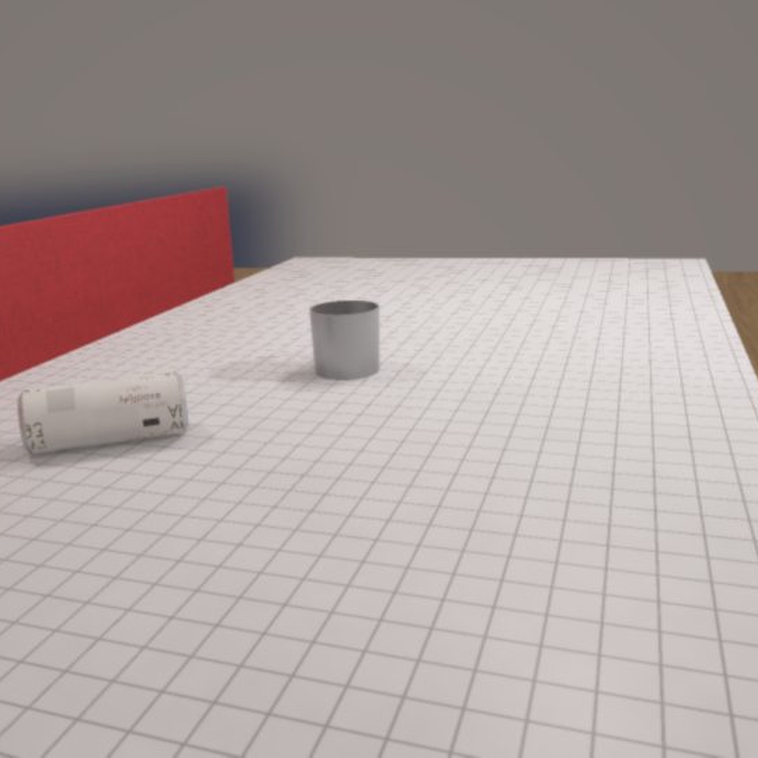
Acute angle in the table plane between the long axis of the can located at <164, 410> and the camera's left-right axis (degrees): 18
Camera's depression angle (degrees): 17
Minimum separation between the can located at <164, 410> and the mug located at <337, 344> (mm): 167
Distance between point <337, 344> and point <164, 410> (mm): 212
